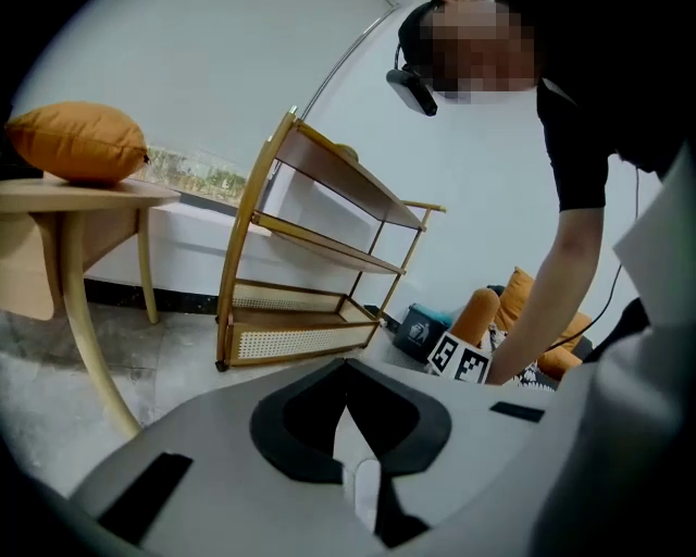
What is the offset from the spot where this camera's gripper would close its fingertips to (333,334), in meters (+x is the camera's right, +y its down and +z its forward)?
(-0.057, 0.161, 0.493)

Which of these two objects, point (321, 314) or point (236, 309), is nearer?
point (236, 309)

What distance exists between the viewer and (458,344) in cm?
42.6

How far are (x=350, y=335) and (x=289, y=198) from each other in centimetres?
60.9

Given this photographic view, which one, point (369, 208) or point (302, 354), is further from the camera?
point (369, 208)

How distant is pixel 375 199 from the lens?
557mm

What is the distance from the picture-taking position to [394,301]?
130.3 cm

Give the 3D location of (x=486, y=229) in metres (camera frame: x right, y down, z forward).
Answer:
(0.989, -0.348, 0.925)

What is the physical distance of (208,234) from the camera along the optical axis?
1.465 feet

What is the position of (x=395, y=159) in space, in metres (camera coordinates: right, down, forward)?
(0.285, -0.694, 0.813)

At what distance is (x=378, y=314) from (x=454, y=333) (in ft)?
1.30

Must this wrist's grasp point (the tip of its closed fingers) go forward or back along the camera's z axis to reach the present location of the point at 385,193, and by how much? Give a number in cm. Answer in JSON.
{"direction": "forward", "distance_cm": 34.7}

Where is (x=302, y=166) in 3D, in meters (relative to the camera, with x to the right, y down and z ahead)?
(-0.145, -0.373, 0.478)

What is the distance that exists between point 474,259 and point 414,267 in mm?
444

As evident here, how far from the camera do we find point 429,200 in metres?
1.17

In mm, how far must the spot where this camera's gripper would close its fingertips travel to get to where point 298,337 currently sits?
446

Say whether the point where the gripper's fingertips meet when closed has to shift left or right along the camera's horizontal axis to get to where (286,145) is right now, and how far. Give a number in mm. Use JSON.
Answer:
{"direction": "left", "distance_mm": 161}

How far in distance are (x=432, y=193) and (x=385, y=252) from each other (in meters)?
0.67

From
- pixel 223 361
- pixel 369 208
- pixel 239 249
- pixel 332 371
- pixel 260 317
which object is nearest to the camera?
pixel 332 371

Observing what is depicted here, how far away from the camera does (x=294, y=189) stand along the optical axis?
567 millimetres

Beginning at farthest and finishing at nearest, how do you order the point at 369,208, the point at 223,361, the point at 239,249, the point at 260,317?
the point at 369,208
the point at 260,317
the point at 223,361
the point at 239,249

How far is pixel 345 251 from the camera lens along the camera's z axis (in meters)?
0.45

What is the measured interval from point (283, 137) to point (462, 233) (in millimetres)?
1249

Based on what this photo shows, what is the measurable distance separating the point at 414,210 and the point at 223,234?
1.15m

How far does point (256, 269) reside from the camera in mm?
630

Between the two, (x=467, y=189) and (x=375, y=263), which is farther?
(x=467, y=189)

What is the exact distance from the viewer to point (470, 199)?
1001 millimetres
